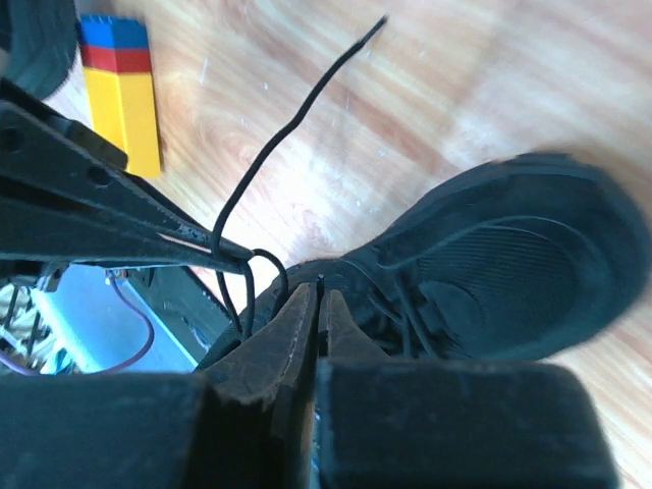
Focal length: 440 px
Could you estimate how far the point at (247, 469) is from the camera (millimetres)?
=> 57 millimetres
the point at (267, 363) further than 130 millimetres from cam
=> no
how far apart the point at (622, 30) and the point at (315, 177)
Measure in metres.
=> 0.193 metres
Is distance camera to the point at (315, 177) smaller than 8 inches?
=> no
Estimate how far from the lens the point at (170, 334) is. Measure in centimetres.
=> 56.3 centimetres
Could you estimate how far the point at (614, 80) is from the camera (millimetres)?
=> 179 millimetres
